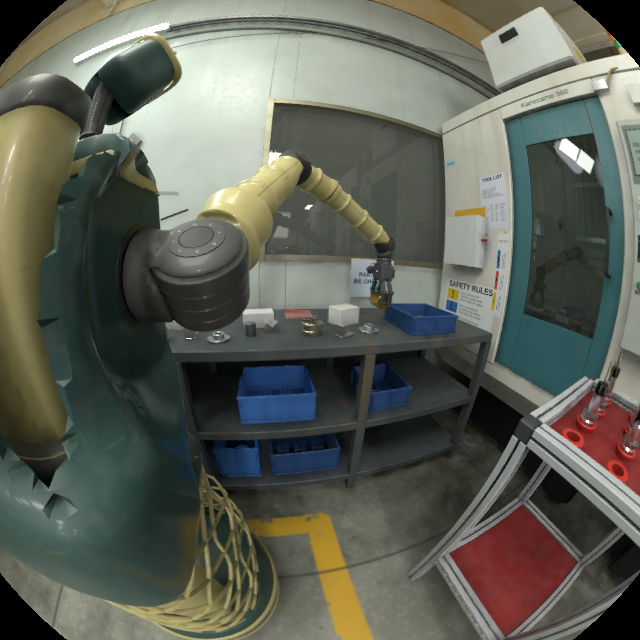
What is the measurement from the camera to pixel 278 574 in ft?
1.869

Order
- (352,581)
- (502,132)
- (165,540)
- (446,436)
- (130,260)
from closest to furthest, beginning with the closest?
(165,540)
(130,260)
(352,581)
(502,132)
(446,436)

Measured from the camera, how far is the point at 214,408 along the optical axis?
0.953 meters

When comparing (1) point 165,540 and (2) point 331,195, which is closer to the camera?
(1) point 165,540

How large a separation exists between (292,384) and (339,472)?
1.629 feet

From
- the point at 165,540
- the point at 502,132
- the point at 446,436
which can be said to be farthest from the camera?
the point at 446,436

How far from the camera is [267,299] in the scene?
131.3 cm

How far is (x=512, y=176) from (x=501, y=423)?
1.406 m

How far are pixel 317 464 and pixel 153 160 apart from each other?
182.2cm

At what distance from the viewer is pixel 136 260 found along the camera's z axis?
0.756 ft

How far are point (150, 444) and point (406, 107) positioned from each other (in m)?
1.956

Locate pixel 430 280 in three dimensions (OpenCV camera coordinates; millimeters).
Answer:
(731, -261, 1501)

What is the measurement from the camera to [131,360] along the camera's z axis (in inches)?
10.11

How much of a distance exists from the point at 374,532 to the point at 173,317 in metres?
1.140

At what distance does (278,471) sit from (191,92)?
2128 mm

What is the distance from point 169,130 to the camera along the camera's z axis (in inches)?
35.90

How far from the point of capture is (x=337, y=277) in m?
1.364

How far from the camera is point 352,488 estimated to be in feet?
3.416

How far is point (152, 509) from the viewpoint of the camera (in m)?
0.119

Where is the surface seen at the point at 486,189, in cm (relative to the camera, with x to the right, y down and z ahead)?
(89.4, -70.1, 97.7)

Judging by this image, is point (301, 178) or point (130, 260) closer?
point (130, 260)

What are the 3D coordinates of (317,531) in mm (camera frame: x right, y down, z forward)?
(-11, 920, 792)

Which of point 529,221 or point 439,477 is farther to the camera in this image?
point 439,477
